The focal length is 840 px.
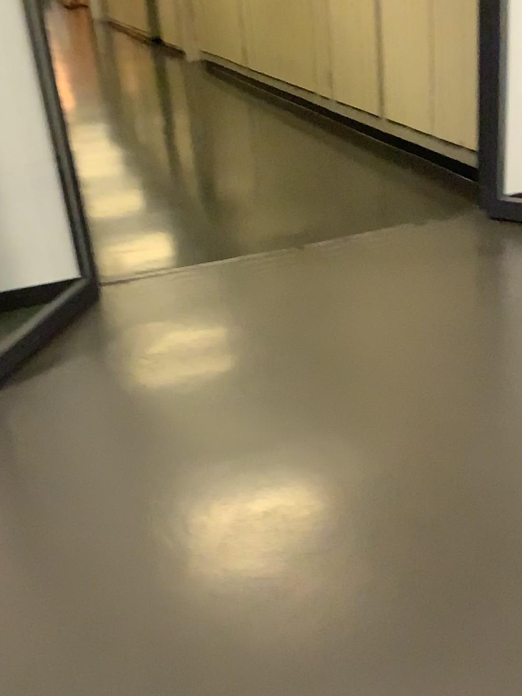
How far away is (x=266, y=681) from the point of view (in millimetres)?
1682

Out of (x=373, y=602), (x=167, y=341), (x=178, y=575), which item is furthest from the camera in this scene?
(x=167, y=341)

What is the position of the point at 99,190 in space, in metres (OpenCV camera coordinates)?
(-0.96, -0.93, 4.92)

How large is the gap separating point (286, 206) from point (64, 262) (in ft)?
4.13

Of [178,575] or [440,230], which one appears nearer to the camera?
[178,575]

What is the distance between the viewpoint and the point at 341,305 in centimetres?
343

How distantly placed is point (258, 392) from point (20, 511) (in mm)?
882

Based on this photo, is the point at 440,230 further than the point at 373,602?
Yes

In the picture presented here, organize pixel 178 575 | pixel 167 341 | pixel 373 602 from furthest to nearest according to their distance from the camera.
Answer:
pixel 167 341
pixel 178 575
pixel 373 602

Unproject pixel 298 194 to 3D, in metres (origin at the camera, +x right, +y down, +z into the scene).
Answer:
(0.19, -0.81, 4.43)

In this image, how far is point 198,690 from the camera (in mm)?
1677

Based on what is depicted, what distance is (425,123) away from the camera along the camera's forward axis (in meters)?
4.71

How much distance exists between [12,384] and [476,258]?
208 centimetres

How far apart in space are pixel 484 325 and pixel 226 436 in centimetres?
116

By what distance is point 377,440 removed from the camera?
2472 millimetres

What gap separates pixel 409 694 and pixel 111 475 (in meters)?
1.12

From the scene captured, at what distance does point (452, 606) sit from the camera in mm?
1828

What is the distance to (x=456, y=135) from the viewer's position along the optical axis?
4627mm

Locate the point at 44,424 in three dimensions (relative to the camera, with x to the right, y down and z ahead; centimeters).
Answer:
(-72, 26, 276)

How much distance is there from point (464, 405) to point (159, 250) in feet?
7.02

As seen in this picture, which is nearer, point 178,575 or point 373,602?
point 373,602

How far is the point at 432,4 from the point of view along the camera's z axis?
4429 mm

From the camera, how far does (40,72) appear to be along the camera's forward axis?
3.43m
